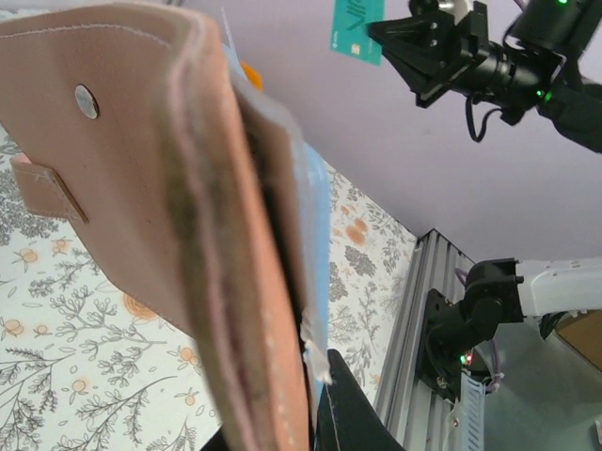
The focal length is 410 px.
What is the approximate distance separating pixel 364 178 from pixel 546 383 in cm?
50.5

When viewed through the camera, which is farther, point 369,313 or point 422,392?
point 369,313

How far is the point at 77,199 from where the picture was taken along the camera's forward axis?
0.140m

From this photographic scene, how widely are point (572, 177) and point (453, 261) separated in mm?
261

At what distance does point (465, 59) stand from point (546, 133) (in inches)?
17.57

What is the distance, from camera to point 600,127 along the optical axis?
1.341 ft

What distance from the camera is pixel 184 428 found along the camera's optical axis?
33.2 cm

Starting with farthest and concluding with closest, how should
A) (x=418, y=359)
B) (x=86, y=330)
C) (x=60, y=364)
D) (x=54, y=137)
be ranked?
1. (x=418, y=359)
2. (x=86, y=330)
3. (x=60, y=364)
4. (x=54, y=137)

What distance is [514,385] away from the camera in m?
0.650

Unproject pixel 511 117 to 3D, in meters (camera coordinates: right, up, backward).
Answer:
(0.237, 0.121, -0.458)

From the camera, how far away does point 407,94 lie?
773mm

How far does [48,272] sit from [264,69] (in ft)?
2.073

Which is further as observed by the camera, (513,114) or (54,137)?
(513,114)

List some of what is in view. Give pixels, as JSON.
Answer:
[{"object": "card holder", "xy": [140, 188]}]

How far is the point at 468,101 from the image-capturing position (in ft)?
1.487

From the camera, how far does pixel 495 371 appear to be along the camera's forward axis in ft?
2.081

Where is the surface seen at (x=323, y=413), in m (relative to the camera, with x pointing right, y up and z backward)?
(0.004, -0.031, -0.067)

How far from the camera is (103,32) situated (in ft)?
0.243
